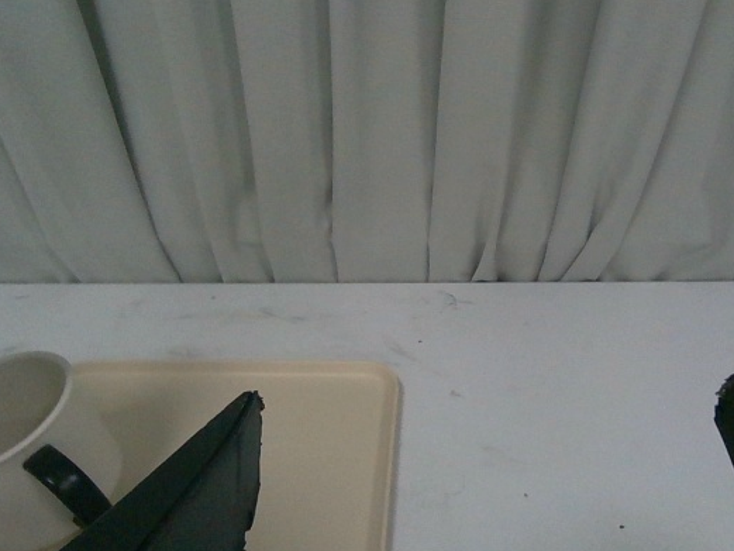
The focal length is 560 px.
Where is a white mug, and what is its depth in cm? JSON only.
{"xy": [44, 451], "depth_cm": 30.3}
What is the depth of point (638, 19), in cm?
44.3
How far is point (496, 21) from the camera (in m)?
0.447
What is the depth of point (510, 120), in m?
0.494
